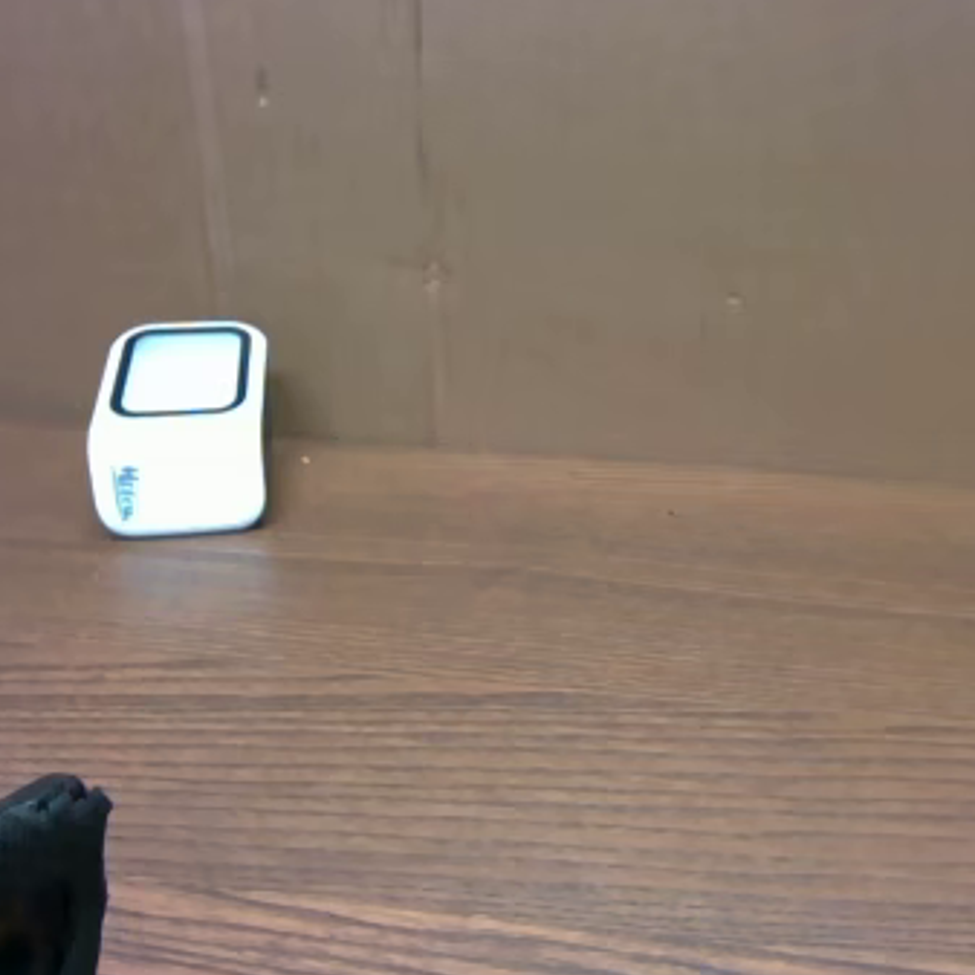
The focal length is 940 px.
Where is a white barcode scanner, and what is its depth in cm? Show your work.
Pixel: (180, 406)
Opposite edges: (91, 429), (261, 429)
Size in the image = 261 - 91 = 170 px
Physical size ≈ 8.8 cm
Depth = focal length * physical size / size in the image = 940 * 8.8 / 170 = 48.7 cm
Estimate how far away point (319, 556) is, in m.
0.51
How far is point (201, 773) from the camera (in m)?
0.36
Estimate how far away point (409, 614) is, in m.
0.46
